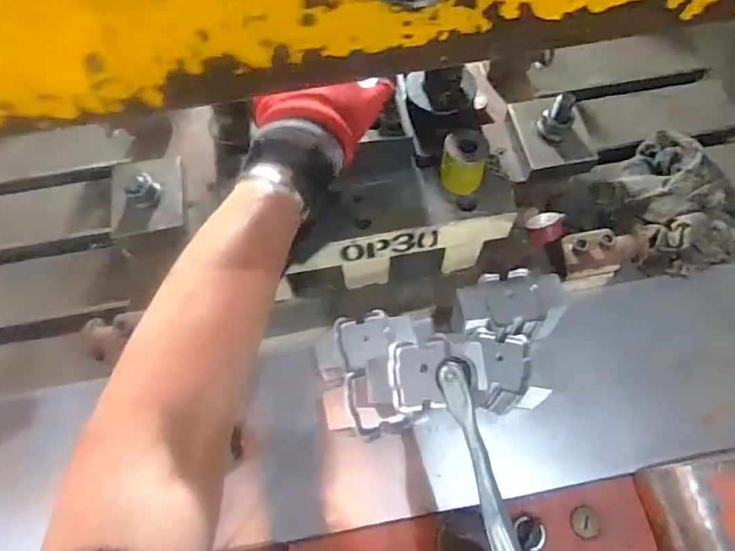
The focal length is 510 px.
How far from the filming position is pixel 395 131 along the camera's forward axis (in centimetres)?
47.5

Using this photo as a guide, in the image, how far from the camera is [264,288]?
0.335 meters

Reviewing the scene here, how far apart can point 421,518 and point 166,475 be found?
328 millimetres

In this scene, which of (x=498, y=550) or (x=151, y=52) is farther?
(x=498, y=550)

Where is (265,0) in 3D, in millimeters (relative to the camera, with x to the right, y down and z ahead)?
(-26, -70, 130)

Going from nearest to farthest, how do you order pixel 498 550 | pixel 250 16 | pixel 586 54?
1. pixel 250 16
2. pixel 498 550
3. pixel 586 54

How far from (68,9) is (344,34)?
0.224 feet

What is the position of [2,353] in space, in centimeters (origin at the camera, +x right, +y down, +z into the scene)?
(-40.9, 8.8, 57.3)

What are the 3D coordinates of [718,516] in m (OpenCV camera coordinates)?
(0.326, 0.223, 0.476)

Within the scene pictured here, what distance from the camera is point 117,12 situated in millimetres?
125

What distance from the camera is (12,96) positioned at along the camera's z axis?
0.466 feet

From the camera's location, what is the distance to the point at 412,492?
0.519 m

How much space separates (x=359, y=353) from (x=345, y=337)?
22 mm

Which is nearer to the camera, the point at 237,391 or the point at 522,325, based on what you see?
the point at 237,391

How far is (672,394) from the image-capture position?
0.597 metres

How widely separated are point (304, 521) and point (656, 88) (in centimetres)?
75.4

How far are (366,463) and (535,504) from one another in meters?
0.174

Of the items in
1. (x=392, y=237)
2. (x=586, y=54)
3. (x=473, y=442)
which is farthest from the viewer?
(x=586, y=54)

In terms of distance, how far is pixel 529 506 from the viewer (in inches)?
20.22

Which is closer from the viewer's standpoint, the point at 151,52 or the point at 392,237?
the point at 151,52

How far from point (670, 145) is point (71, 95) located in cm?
68.5

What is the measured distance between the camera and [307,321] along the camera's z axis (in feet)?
1.894

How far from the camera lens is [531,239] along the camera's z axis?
0.586 metres
